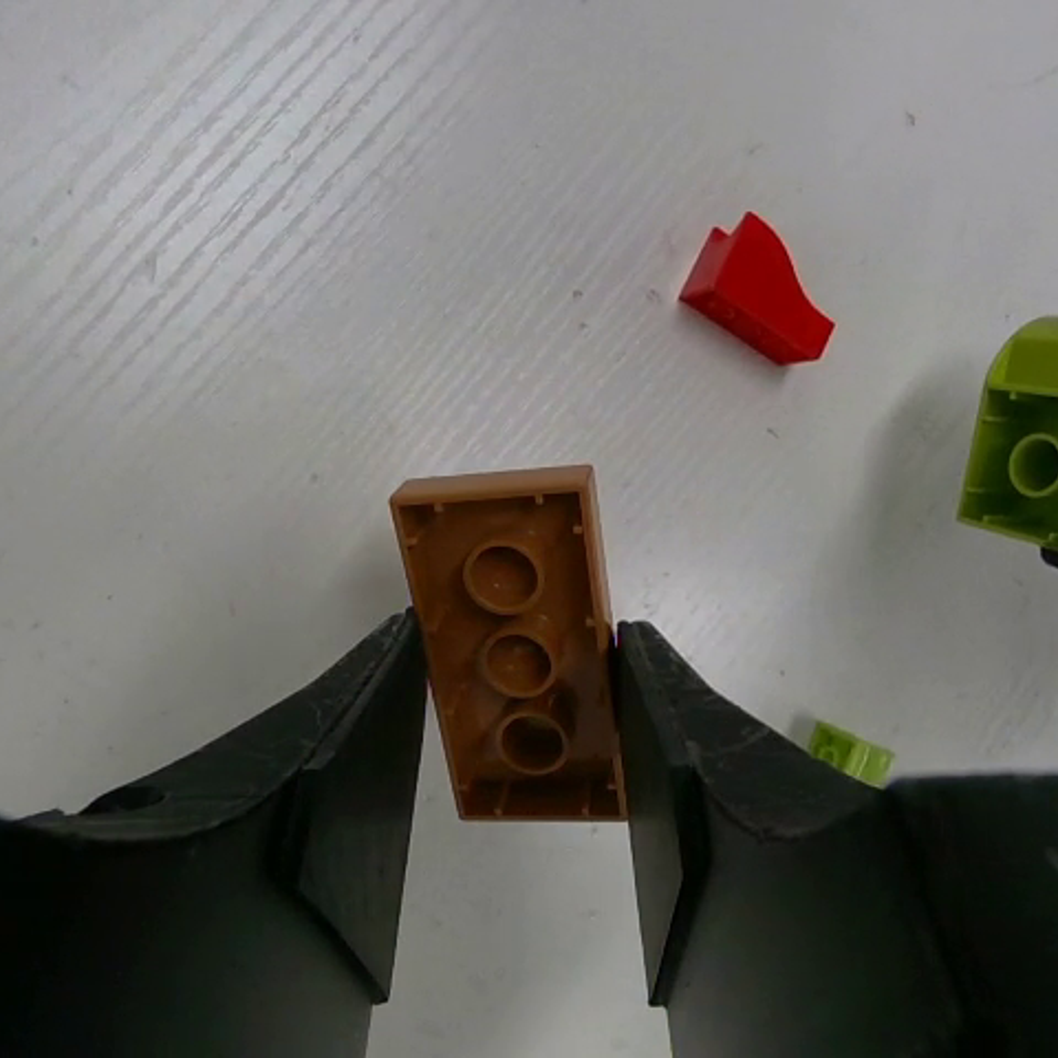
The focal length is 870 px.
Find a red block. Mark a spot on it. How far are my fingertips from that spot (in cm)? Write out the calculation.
Where the fingertips would meet: at (519, 635), depth ≈ 14.9 cm
Red block: at (746, 285), depth ≈ 18.8 cm
Forward = object depth − fingertip depth = 18.8 − 14.9 = 3.9 cm
Right of the fingertips ≈ 4.8 cm
Down from the fingertips ≈ -7.2 cm
Distance = √(forward² + right² + down²) = √(3.9² + 4.8² + (-7.2)²) = 9.5 cm
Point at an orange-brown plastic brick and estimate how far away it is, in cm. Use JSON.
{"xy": [505, 560], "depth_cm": 13.8}
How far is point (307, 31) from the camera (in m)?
0.166
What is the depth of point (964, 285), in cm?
22.6
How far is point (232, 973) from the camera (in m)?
0.062
